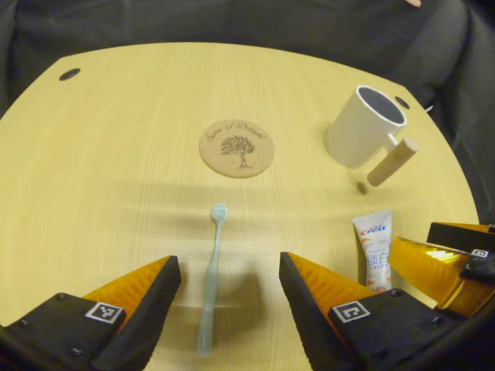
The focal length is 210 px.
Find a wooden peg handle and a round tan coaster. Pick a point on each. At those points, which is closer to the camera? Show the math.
Wooden peg handle: pixel (405, 148), depth ≈ 17.4 cm
Round tan coaster: pixel (234, 143), depth ≈ 28.1 cm
Depths: 17.4 < 28.1
Answer: wooden peg handle
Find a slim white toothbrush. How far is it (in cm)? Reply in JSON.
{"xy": [220, 211], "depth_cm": 22.5}
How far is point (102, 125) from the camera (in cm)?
27.7
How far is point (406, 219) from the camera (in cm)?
24.1
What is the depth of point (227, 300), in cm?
17.2
